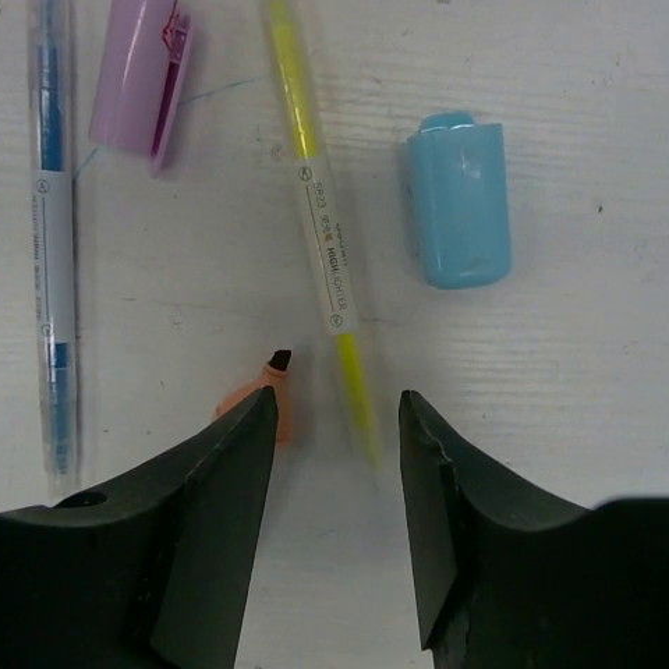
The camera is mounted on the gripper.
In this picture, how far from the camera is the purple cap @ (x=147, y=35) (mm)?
125
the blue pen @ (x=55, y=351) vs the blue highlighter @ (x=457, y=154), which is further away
blue pen
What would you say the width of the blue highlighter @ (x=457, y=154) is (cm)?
2.3
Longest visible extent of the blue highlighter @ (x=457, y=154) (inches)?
1.9
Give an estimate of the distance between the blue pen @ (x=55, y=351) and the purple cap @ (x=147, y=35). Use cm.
9.0
